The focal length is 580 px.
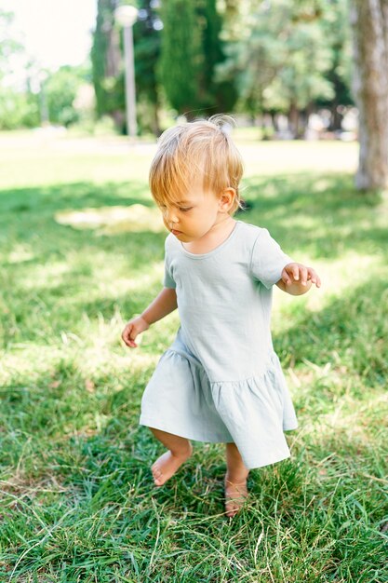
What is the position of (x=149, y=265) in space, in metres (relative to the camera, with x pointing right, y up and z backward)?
(-0.31, 0.18, -4.07)

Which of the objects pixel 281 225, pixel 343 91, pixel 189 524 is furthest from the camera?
pixel 343 91

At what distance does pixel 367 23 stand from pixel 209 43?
2355 cm

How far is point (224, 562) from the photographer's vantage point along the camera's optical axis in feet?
4.72

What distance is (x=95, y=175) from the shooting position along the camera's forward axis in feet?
39.3

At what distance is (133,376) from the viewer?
2361 millimetres

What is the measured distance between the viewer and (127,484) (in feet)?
5.65

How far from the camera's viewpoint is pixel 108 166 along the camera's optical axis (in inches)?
553

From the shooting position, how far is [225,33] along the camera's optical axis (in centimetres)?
2578

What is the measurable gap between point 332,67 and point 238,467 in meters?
34.9

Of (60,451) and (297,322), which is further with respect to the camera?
(297,322)

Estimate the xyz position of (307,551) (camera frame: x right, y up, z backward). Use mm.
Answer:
(282, -645, -1448)

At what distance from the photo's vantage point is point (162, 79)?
27.2 meters

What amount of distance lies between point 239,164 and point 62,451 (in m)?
1.09

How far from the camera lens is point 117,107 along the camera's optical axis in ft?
106

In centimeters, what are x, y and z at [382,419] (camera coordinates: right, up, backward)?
(67, -45, -206)

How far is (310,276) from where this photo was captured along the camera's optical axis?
1438 mm

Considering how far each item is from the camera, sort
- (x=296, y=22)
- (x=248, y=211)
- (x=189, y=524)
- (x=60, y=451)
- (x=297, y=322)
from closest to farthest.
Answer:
(x=189, y=524)
(x=60, y=451)
(x=297, y=322)
(x=248, y=211)
(x=296, y=22)

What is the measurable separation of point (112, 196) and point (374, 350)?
20.6 feet

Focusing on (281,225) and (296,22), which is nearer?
(281,225)

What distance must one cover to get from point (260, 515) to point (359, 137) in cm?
627

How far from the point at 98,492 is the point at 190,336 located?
1.73 ft

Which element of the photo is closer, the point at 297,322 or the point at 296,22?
the point at 297,322
